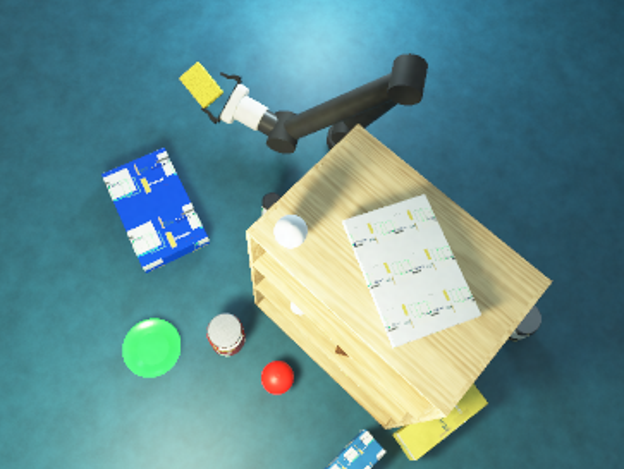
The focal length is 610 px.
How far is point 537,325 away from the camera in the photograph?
1523mm

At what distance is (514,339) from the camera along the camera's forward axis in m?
1.577

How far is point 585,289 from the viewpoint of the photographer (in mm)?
1661

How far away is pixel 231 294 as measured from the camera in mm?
1599

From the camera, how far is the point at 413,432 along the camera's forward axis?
1449 mm

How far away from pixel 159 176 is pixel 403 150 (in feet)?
2.298

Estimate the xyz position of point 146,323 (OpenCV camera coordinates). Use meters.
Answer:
(-0.416, 0.224, 1.545)

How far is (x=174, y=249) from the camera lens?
1.574 m

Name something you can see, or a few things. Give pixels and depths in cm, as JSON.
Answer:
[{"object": "jar", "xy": [226, 334], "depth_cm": 144.7}, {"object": "plate", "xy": [152, 347], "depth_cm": 153.9}, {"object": "box", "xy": [155, 210], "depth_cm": 160.6}]

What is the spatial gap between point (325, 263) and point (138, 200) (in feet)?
2.486

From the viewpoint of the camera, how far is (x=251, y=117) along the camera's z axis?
1.627 m

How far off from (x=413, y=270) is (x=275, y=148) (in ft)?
2.426

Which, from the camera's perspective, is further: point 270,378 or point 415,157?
point 415,157

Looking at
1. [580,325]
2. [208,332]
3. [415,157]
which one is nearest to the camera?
[208,332]

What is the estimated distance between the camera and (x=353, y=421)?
1515mm

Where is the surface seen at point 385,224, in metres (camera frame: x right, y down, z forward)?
(0.129, -0.019, 1.066)

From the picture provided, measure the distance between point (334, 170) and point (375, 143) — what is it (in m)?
0.098
